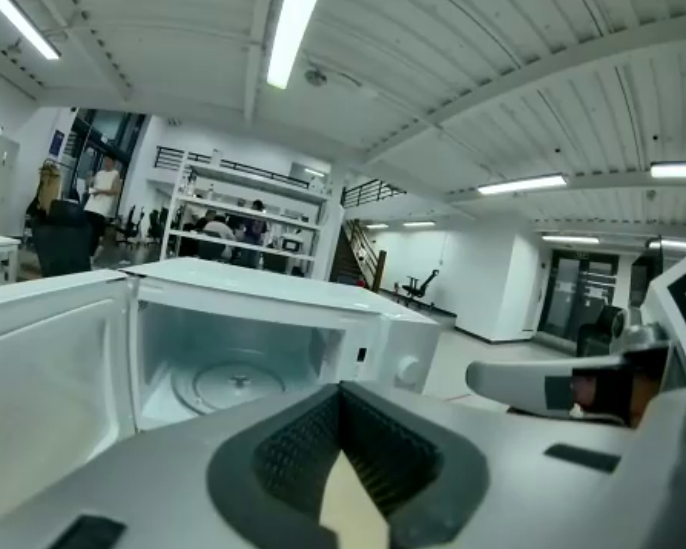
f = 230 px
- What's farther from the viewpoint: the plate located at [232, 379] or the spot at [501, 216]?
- the spot at [501, 216]
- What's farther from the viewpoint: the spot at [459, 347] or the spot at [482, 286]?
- the spot at [482, 286]
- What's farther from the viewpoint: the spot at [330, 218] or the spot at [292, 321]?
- the spot at [330, 218]
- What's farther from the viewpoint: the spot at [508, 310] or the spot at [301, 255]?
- the spot at [508, 310]
